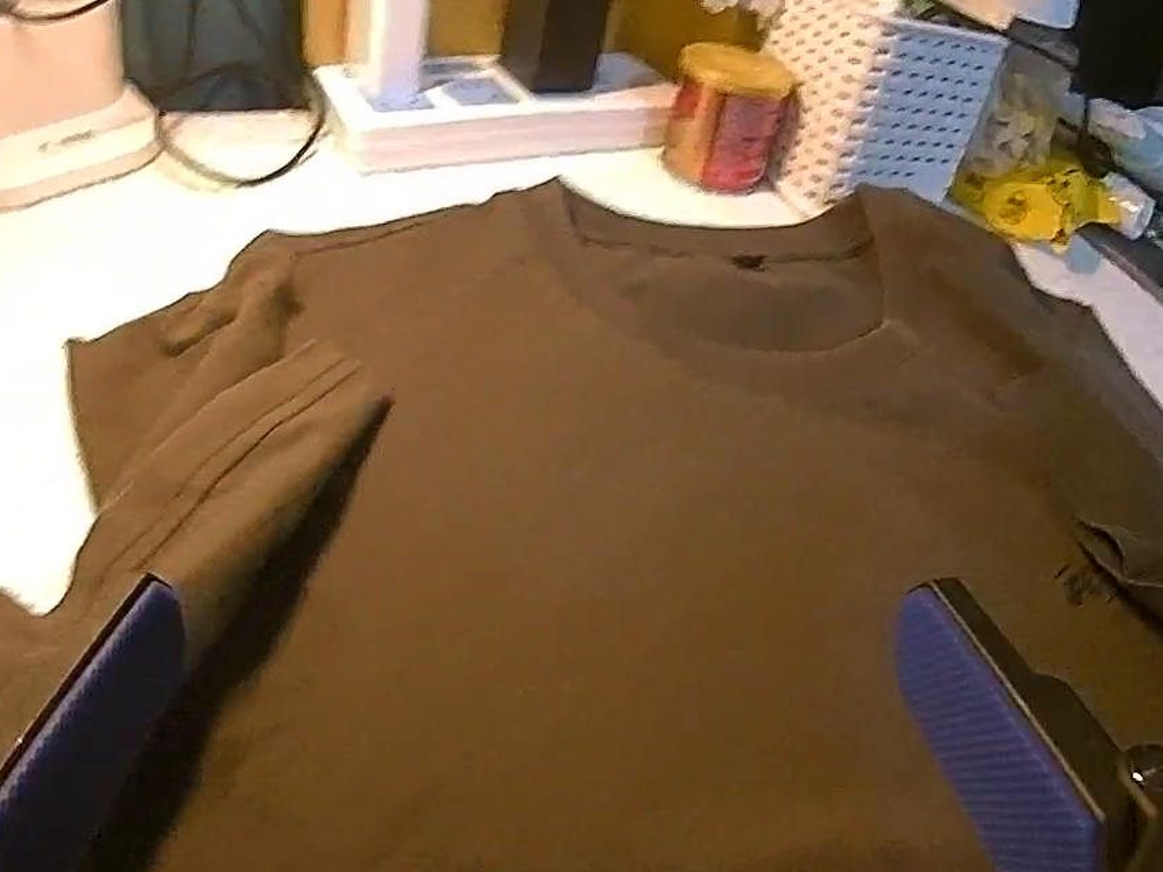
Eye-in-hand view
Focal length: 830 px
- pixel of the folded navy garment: No folded navy garment visible.
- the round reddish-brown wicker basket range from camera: Not visible.
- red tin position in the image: (734, 112)
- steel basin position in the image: Steel basin not visible.
